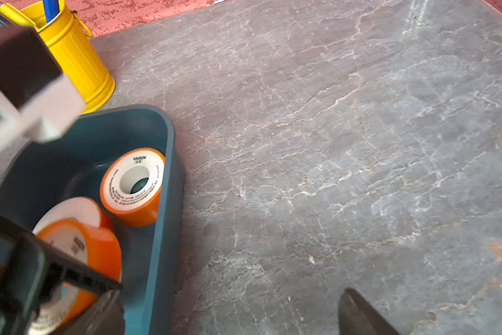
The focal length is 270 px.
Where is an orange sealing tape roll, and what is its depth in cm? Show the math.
Location: (139, 166)
Opposite edges: (124, 224), (137, 149)
Size in pixels = sqrt((137 - 124)**2 + (224 - 149)**2) = 76 px
Physical size ~ 7.2 cm
Distance = focal length * physical size / size in pixels = 270 * 7.2 / 76 = 25.6 cm
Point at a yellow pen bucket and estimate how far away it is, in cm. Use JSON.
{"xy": [63, 35], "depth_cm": 32.2}
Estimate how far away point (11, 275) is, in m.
0.11
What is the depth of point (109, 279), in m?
0.17
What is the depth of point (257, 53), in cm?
38.2
